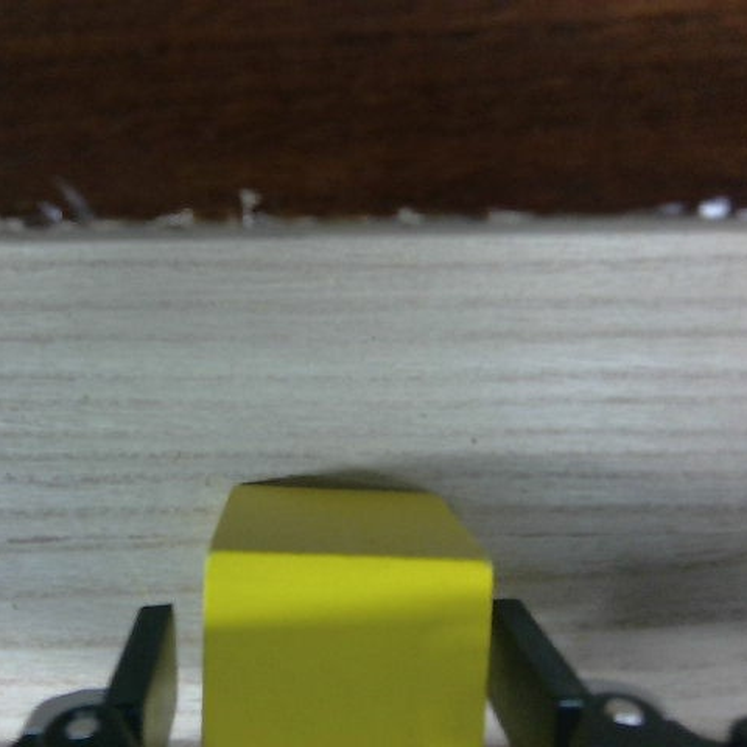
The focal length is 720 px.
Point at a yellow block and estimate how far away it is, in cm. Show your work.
Pixel: (349, 598)
Endpoints: (206, 615), (489, 620)
Size in the image = sqrt((489 - 206)^2 + (620 - 615)^2) = 283 px
Real size: about 4.7 cm
Depth = focal length * real size / size in the image = 720 * 4.7 / 283 = 12.0 cm
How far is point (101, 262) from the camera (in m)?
0.172
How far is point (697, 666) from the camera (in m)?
0.175
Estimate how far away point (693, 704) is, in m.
0.175
